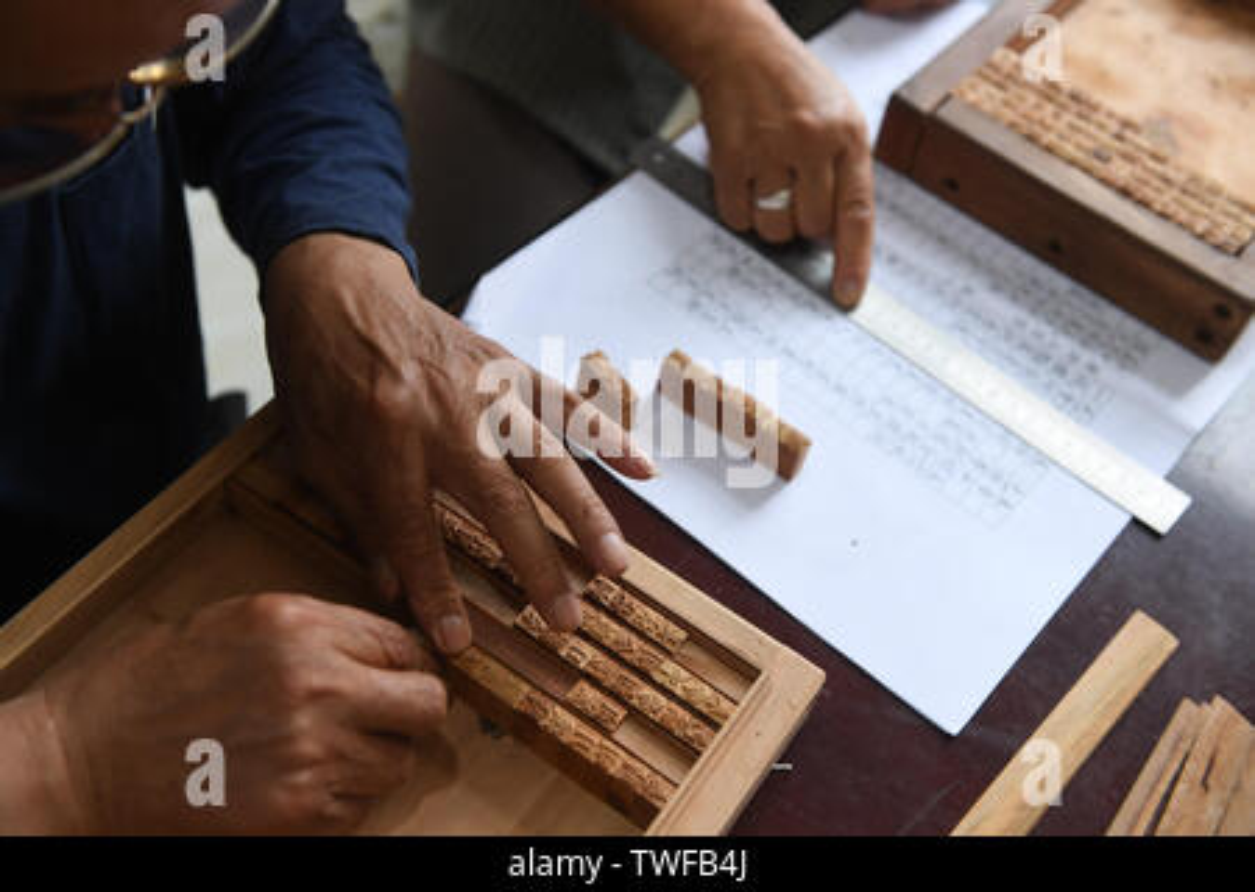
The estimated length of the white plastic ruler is 290 mm.
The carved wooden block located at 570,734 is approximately 13 mm in width.
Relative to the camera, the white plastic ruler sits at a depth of 775 mm.
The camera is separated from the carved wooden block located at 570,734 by 629 mm.
